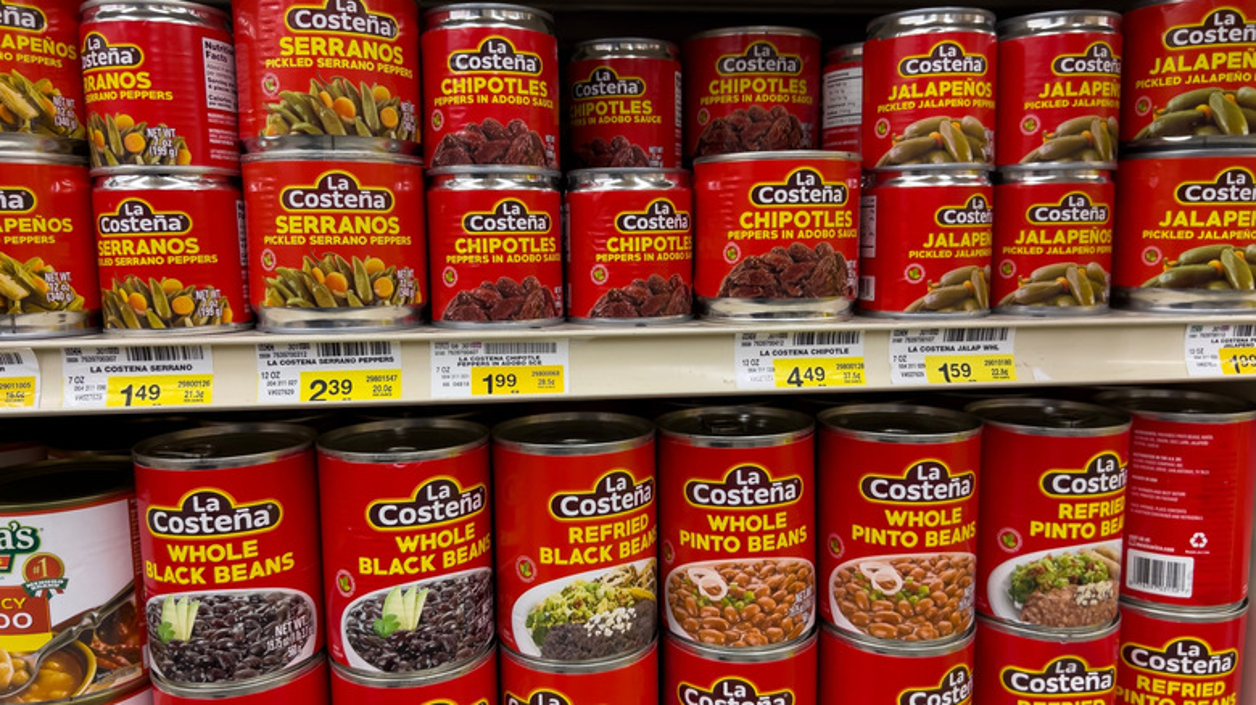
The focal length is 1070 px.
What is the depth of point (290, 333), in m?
0.47
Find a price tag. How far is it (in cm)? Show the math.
Position in the image: (137, 377)
Edge pixels: (65, 379), (213, 374)
Size in the image = sqrt((213 - 65)**2 + (379 - 374)**2) = 148 px
Actual size ~ 6.4 cm
Depth = focal length * actual size / size in the image = 1070 * 6.4 / 148 = 46.3 cm
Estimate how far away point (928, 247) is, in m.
0.51
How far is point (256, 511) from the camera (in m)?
0.48
